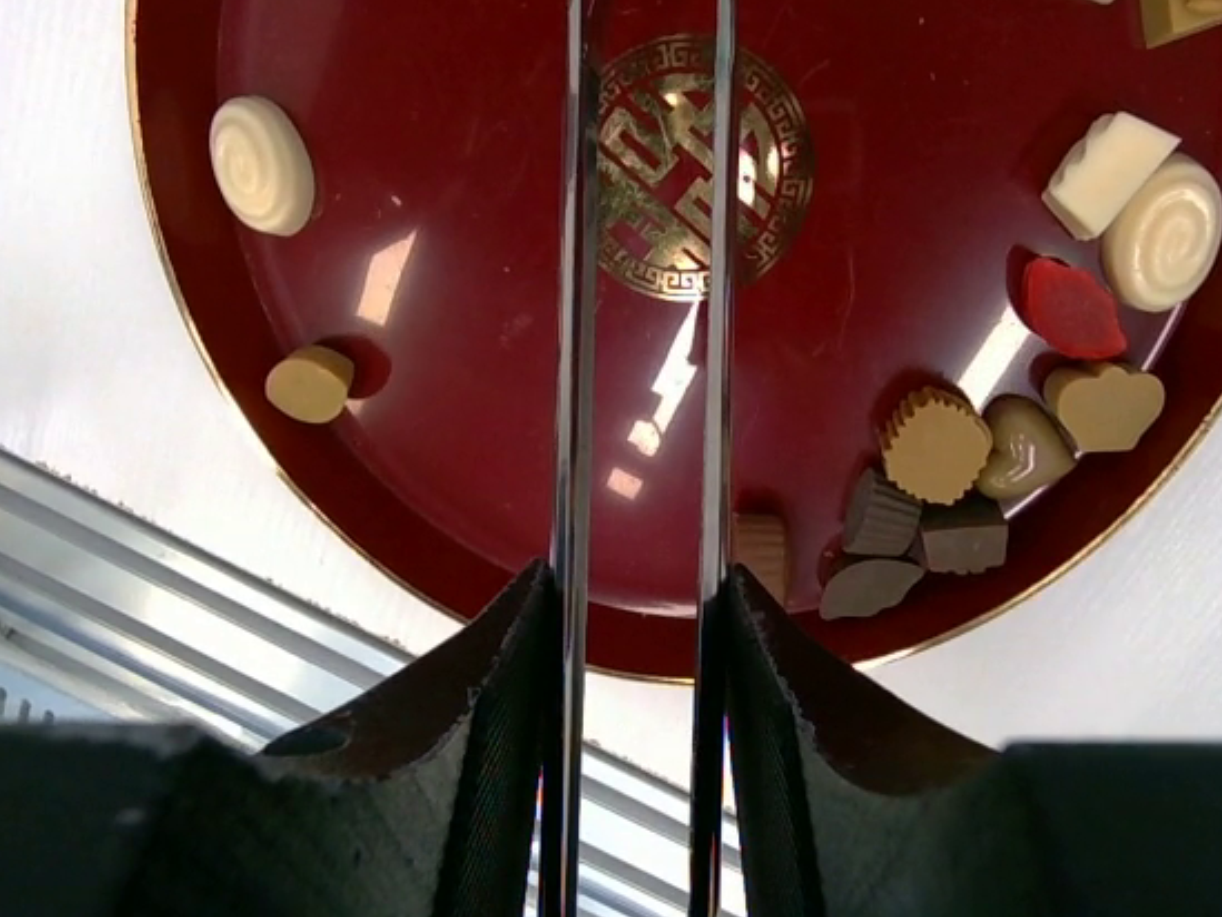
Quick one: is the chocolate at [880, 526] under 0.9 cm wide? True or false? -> False
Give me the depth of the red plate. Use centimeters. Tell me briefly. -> Close to 22.4 cm.
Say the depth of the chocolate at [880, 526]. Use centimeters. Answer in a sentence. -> I'd say 25.0 cm.
